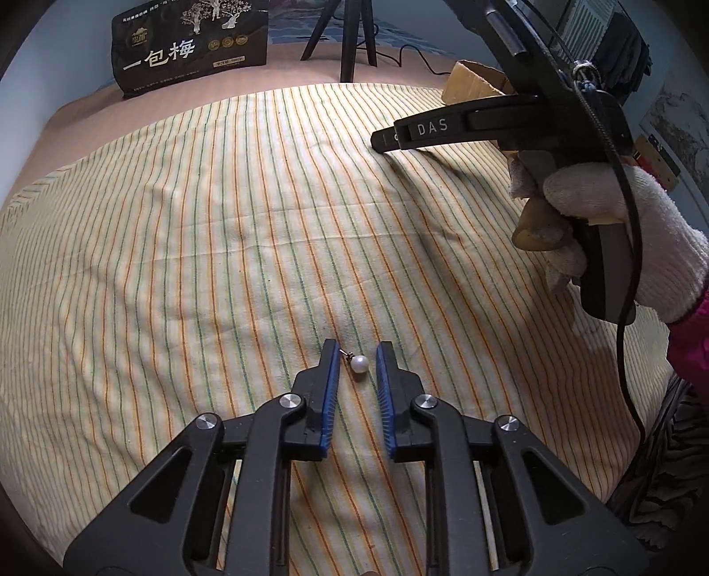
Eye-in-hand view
Does the surface at (577, 272) lie beyond 6cm of the camera? Answer yes or no.
Yes
Looking from the camera, how much further away is the surface at (574, 367) than the surface at (313, 498)? I need it in cm.
4.8cm
Estimate the true distance between the surface at (313, 498) and the surface at (325, 490). I need it in cm.
0.7cm
